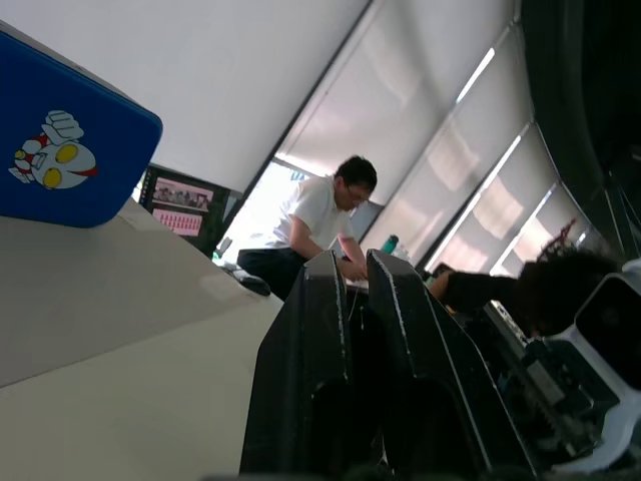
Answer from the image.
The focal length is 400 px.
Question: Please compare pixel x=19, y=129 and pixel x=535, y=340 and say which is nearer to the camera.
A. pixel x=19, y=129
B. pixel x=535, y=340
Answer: B. pixel x=535, y=340

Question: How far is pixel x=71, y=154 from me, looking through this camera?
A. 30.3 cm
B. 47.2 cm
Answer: B. 47.2 cm

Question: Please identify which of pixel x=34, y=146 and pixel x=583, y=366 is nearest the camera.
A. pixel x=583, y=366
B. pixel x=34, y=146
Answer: A. pixel x=583, y=366

